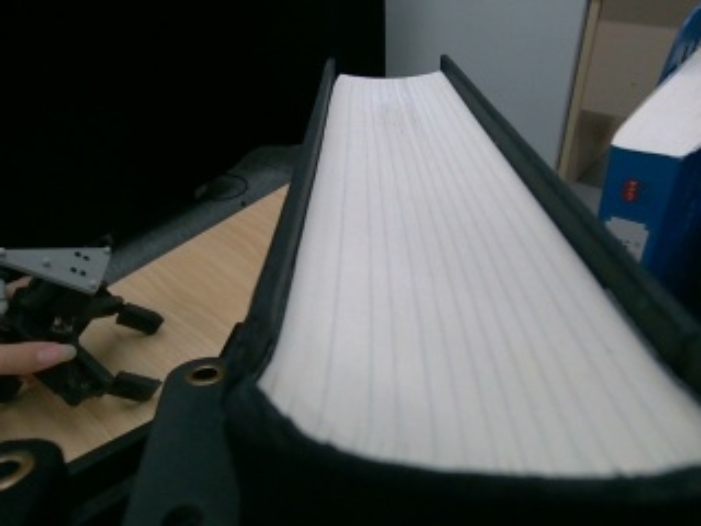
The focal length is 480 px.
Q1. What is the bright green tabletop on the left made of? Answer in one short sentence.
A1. The tabletop isn't green; it's light brown and looks like wood.

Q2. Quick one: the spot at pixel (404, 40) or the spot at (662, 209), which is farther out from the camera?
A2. spot at pixel (404, 40)

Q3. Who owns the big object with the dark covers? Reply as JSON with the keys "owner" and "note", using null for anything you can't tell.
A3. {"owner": null, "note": "The photo doesn't show who owns it."}

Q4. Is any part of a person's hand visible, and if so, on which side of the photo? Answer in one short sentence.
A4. Yes, part of a hand is visible at the left edge.

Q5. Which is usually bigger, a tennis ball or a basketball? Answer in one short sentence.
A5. A basketball is bigger than a tennis ball.

